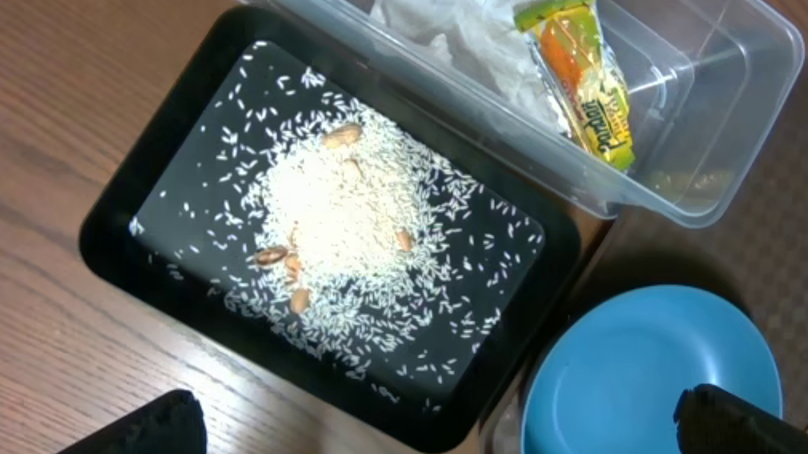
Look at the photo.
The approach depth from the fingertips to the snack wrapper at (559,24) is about 28.3 cm.
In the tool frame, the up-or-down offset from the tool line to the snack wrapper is 4.6 cm up.
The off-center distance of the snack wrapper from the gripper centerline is 7.8 cm right.
